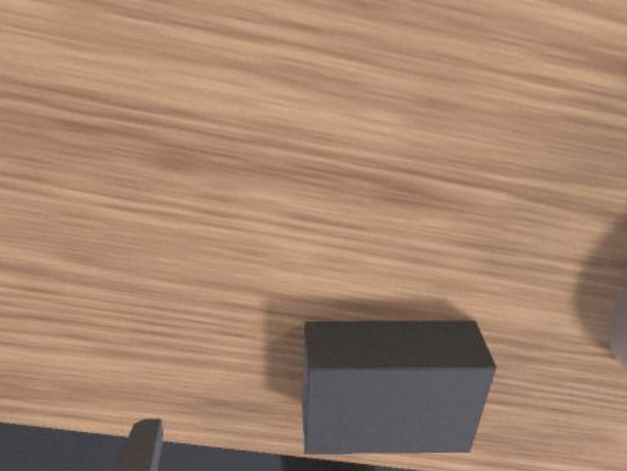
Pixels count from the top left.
Operator: When you look at this picture and think about how far things are from the camera, which would you say is nearer, the spot at pixel (483, 330) or the spot at pixel (564, 84)?
Robot: The spot at pixel (564, 84)
Operator: Has the spot at pixel (529, 158) got more than 10 centimetres of space between it and the camera? Return a boolean.
Robot: True
Operator: For the spot at pixel (172, 27) and the box at (394, 386), whose distance to the camera is larger?
Robot: The box at (394, 386)
Operator: I'm wondering how far the box at (394, 386) is from the spot at pixel (564, 84). Report lengths in cm. No need to be exact. Write numbers in words.
Robot: Fifteen centimetres
Operator: Camera-to-spot at pixel (25, 446) range (cm)? No need to be exact. Write numbers in words.
Robot: One hundred fifty-one centimetres
Operator: Along the viewing direction, how far away is the spot at pixel (539, 320) (cm)? No need to be exact. Write numbers in words.
Robot: Thirty centimetres
Operator: Estimate the distance between the camera and the spot at pixel (312, 257). Report lengths in cm. No need to be exact. Write numbers in words.
Robot: Twenty-seven centimetres
